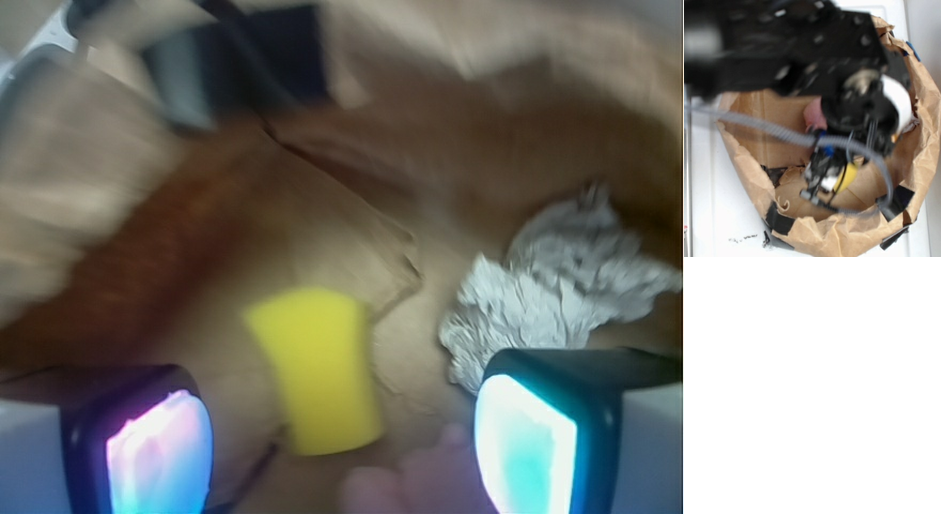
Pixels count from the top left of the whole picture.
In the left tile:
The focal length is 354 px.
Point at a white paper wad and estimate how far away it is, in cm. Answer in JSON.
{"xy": [555, 280], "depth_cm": 11.1}
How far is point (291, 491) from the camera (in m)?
0.14
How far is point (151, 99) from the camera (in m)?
0.06
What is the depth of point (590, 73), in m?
0.06
